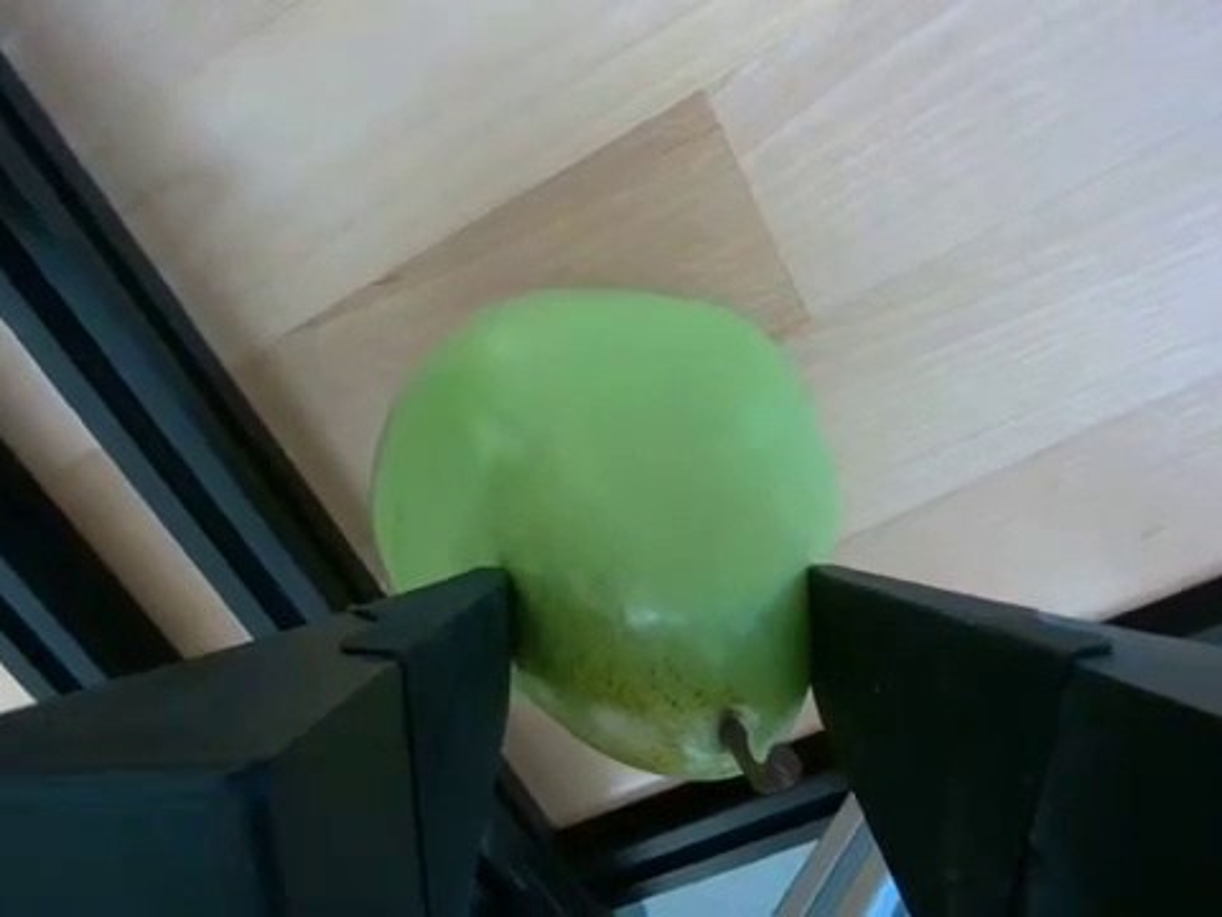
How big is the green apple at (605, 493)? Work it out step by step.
Real size ≈ 6.5 cm
Edges: (566, 729), (639, 294)
Size in pixels = √((639 − 566)² + (729 − 294)²) = 441 px
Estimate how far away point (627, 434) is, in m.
0.11
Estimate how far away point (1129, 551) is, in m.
0.19
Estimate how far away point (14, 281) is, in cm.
15.4
